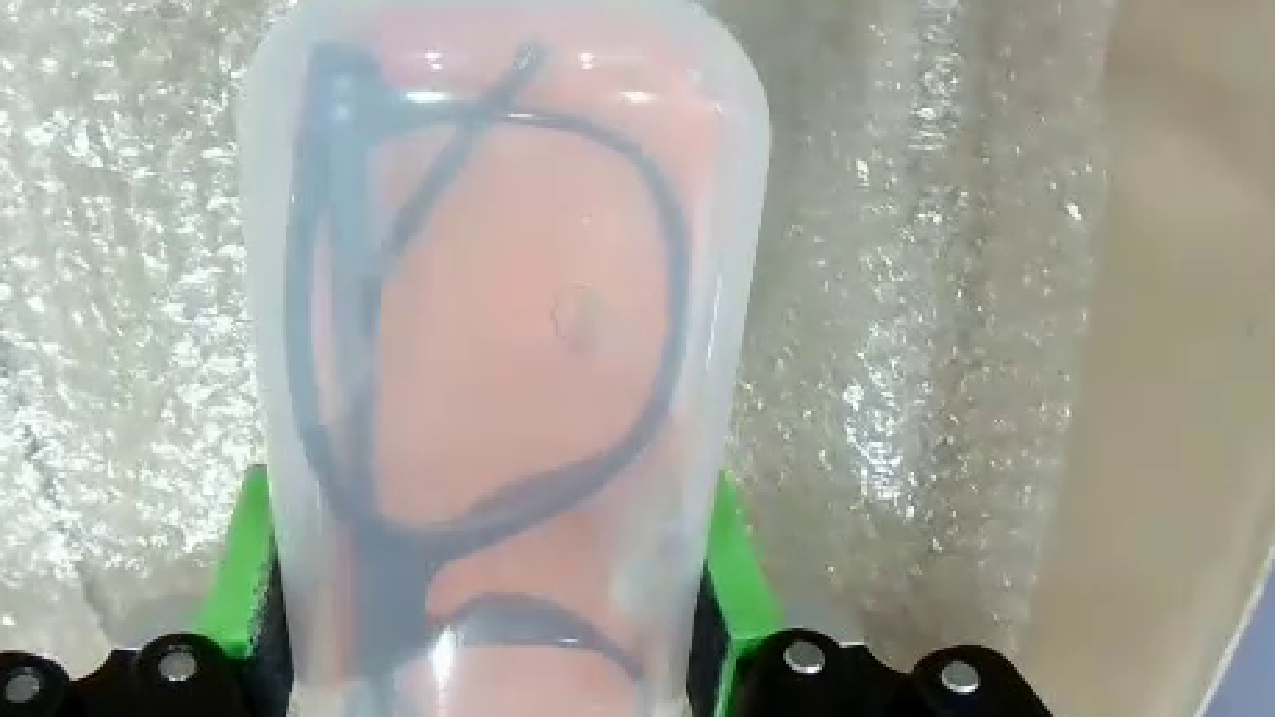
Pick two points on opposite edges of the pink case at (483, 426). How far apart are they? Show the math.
Real size: about 5.4 cm
Endpoints: (270, 426), (726, 426)
Apparent size = 726 - 270 = 456 px
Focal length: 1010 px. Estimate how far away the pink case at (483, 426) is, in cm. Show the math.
Depth = focal length * real size / apparent size = 1010 * 5.4 / 456 = 12.0 cm
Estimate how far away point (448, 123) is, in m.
0.105
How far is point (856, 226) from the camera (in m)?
0.198
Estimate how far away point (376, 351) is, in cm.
11.0
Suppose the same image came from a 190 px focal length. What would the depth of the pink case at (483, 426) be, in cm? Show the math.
Depth = focal length * real size / apparent size = 190 * 5.4 / 456 = 2.2 cm
